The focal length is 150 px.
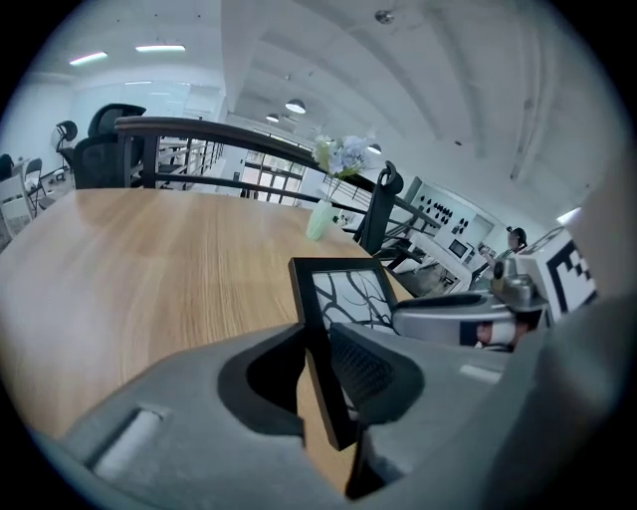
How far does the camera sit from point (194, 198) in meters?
0.38

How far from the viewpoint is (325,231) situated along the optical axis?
0.55 metres

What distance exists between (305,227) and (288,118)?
6.22 metres

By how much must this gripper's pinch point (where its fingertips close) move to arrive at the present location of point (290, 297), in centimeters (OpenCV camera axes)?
(-5.5, 2.1, 13.7)

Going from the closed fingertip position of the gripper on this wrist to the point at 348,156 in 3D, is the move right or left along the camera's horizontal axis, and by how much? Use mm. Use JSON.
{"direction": "right", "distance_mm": 58}

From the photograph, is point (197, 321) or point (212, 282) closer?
point (197, 321)

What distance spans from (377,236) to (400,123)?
16.319 ft

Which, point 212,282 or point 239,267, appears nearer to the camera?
point 212,282

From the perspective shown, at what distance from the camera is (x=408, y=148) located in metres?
3.81

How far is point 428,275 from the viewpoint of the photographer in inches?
102.51

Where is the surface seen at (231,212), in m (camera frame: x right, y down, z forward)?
(-0.254, -0.120, 0.398)

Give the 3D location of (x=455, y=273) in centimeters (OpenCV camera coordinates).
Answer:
(132.9, 19.3, 114.4)

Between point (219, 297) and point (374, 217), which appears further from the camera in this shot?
point (374, 217)

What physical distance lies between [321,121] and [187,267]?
6882mm

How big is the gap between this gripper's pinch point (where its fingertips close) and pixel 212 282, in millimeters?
199

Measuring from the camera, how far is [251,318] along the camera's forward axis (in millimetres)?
190

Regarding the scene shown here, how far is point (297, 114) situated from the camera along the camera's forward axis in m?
4.19

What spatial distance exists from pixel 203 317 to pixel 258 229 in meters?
0.27

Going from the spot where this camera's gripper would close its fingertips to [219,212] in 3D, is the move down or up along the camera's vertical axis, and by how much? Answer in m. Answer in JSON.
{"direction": "up", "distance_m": 0.169}

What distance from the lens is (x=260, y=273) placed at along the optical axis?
0.26m

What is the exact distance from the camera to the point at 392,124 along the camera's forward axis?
3519mm

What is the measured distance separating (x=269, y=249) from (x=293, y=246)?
69 mm

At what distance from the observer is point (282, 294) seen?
24.6 centimetres

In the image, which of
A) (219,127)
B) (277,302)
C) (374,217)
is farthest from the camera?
(374,217)

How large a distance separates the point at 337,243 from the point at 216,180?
56.5 centimetres

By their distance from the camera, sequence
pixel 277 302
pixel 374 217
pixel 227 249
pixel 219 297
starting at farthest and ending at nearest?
pixel 374 217 → pixel 227 249 → pixel 277 302 → pixel 219 297

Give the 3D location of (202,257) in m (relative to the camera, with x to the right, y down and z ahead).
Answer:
(-0.209, 0.007, 0.233)
